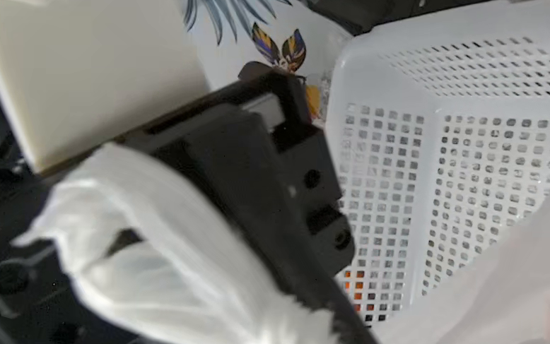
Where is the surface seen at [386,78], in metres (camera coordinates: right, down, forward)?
(0.102, -0.079, 0.428)

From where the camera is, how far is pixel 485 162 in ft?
1.27

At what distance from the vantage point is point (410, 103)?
17.51 inches

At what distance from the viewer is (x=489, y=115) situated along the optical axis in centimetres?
38.5

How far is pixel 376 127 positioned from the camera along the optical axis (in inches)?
17.57

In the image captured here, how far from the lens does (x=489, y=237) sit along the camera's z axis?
374 millimetres

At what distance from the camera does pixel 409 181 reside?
45.3cm

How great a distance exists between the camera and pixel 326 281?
0.11m

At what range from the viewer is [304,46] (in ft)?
2.63

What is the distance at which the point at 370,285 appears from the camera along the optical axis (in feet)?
1.50
